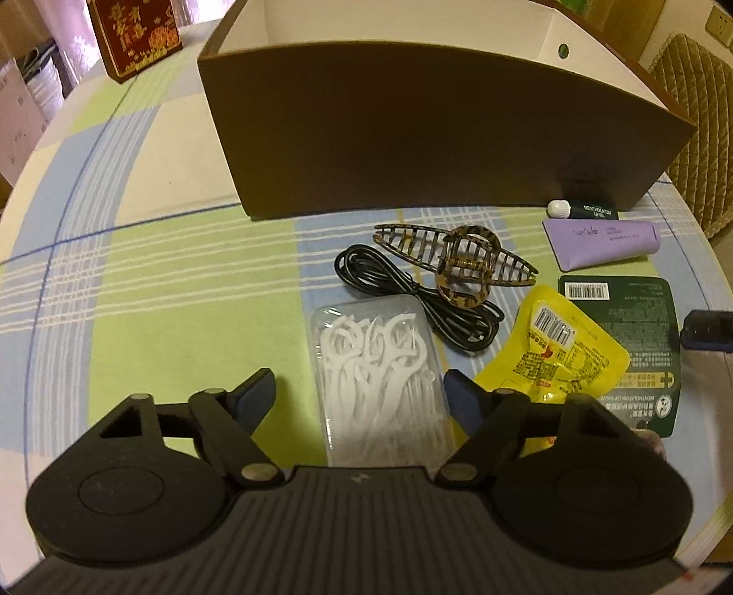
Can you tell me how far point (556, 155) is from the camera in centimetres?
18.3

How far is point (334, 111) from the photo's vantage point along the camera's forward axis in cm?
14.9

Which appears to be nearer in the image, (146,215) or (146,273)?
(146,273)

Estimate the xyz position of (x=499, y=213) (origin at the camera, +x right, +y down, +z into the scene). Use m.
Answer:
(0.101, -0.057, 0.230)

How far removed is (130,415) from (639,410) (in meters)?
0.242

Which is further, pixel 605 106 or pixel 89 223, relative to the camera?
pixel 89 223

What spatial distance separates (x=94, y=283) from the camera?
0.191m

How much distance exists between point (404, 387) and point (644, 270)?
0.790 ft

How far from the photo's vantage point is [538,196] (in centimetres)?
22.3

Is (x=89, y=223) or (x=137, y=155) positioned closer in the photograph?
(x=89, y=223)

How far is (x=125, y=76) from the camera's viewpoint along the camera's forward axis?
1.002ft

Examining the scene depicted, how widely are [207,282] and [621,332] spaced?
26.0 cm

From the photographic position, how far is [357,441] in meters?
0.137

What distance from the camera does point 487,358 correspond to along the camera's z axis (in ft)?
0.594

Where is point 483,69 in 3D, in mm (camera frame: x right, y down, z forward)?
(58, -105, 128)

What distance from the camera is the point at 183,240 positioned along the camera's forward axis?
210mm

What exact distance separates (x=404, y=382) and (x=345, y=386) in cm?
2.6

